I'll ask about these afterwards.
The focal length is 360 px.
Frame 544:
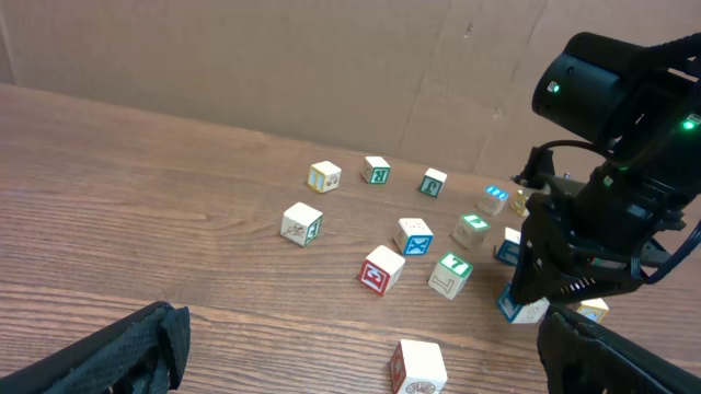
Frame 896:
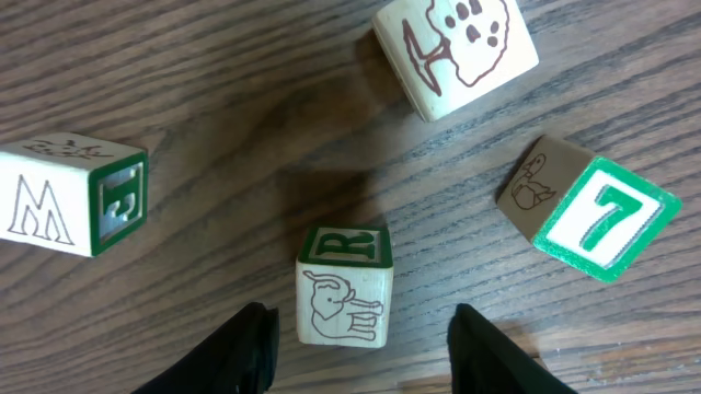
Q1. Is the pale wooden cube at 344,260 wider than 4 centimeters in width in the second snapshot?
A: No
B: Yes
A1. A

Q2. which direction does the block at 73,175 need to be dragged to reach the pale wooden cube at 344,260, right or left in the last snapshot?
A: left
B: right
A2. B

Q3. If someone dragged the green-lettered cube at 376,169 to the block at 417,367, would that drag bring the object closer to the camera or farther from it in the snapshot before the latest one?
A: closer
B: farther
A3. A

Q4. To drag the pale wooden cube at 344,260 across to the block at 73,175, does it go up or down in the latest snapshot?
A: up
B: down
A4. A

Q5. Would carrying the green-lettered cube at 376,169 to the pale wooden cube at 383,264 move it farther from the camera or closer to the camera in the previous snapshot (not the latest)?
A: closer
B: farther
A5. A

